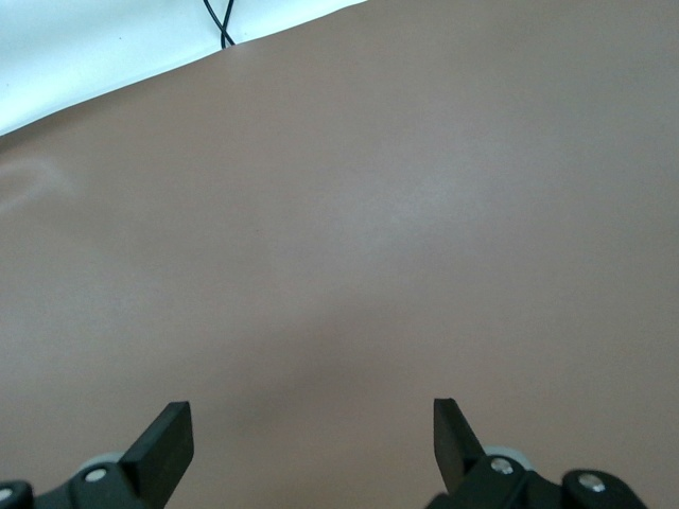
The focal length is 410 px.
- Is point (16, 81) more distant from the camera than 30 cm? Yes or no?
= Yes
- How far is point (16, 81) away from point (590, 224) (centimeters)?
= 93.6
- i need the depth for point (49, 170)
Report lengths in centimeters.
= 66.7
- Camera distance of point (120, 54) (centimeters)?
= 65.6
- camera to point (149, 329) distance pls
Report lengths in centimeters.
= 65.8
- Kindly provide the distance between point (49, 170) and point (120, 54). Report lengths in centimeters.
= 22.2
- What distance is there between point (149, 329) and point (399, 22) (centimeters)?
= 62.5
